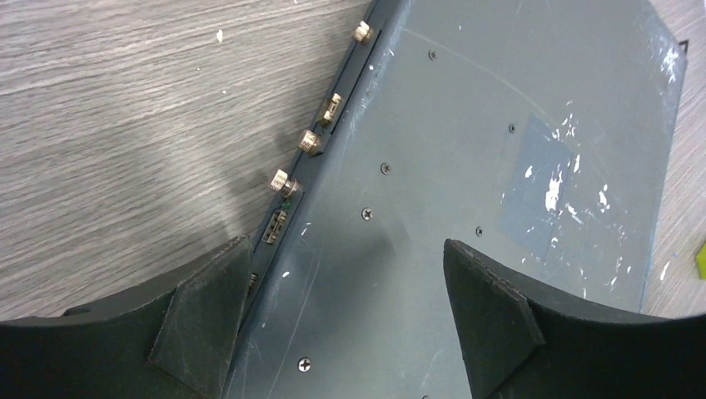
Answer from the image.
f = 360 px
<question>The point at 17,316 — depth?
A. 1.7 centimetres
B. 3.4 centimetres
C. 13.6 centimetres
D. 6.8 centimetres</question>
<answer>C. 13.6 centimetres</answer>
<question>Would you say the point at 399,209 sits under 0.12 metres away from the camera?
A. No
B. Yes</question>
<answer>A. No</answer>
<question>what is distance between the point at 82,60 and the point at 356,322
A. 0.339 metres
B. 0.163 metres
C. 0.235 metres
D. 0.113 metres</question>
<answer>B. 0.163 metres</answer>
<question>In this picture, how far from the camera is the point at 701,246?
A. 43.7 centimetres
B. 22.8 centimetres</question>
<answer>A. 43.7 centimetres</answer>
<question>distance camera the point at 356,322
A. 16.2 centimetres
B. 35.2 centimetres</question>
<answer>A. 16.2 centimetres</answer>
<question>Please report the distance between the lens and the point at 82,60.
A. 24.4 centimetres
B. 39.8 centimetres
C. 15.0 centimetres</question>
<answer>C. 15.0 centimetres</answer>
